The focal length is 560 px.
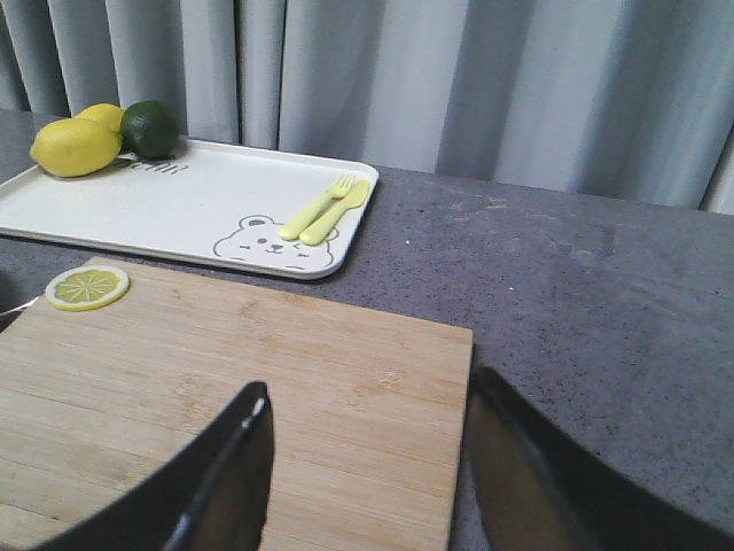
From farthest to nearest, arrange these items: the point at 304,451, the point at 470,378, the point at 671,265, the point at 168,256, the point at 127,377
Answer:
the point at 671,265 > the point at 168,256 > the point at 470,378 > the point at 127,377 > the point at 304,451

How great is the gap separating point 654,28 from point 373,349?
50.9 cm

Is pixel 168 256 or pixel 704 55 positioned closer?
pixel 168 256

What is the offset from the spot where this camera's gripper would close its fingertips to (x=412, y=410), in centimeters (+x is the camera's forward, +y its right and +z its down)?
(24.3, 2.8, 6.2)

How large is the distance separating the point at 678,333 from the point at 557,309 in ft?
0.318

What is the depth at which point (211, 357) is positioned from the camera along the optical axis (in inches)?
15.30

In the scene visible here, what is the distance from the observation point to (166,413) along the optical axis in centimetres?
34.5

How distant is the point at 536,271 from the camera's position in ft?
1.786

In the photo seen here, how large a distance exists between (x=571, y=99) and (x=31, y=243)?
605 mm

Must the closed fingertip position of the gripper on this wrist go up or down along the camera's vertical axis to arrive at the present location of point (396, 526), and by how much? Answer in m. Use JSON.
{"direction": "down", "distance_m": 0.103}

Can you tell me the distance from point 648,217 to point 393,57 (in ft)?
1.202

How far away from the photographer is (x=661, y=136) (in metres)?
0.696

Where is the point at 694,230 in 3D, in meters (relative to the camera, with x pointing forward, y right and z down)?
(0.645, 0.375, -0.036)

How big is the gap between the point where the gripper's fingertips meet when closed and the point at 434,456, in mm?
231

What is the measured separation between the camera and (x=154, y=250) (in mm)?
507

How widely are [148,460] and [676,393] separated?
36.0cm

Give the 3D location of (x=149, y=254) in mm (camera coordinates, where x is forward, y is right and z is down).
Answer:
(510, -192, -7)

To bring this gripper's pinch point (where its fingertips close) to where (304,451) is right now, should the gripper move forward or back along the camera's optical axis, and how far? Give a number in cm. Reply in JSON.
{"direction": "forward", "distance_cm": 21.1}

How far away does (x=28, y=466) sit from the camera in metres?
0.308

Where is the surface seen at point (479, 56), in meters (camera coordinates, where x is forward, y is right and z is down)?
(0.686, 0.141, -0.248)

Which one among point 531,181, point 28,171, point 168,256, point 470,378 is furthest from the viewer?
point 531,181

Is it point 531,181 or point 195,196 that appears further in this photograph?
point 531,181

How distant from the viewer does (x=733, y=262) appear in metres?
0.585

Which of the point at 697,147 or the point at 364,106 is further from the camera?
the point at 364,106

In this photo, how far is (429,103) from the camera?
721 millimetres

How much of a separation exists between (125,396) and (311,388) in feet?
0.378

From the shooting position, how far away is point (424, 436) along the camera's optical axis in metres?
0.342
